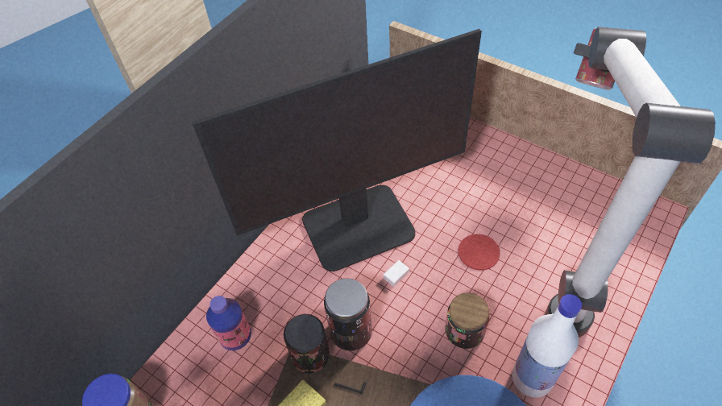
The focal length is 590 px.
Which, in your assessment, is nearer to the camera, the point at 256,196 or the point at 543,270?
the point at 256,196

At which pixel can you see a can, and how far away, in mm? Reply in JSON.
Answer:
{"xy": [306, 343], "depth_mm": 1042}

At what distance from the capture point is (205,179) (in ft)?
4.005

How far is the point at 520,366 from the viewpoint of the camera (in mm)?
1033

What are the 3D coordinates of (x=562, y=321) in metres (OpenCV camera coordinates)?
(0.300, 0.175, 0.876)

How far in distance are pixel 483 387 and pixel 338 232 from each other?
44.8 cm

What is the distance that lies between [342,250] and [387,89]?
1.318 ft

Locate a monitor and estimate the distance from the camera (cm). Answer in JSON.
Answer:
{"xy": [344, 148], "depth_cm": 109.3}

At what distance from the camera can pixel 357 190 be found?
120.8 centimetres

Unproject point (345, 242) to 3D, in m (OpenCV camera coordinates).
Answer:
(-0.034, 0.087, 1.285)

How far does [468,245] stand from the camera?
1273mm

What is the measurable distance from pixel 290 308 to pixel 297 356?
16.5cm

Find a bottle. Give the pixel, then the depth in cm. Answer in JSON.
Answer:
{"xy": [547, 349], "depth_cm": 92.5}

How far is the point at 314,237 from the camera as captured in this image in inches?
51.10

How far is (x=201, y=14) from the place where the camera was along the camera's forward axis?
203.4cm

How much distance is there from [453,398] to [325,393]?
23.6cm

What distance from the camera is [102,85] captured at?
2557 millimetres

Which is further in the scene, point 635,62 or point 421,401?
point 421,401

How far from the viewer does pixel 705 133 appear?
68.2 centimetres

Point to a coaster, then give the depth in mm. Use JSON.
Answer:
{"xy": [479, 251], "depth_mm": 1262}
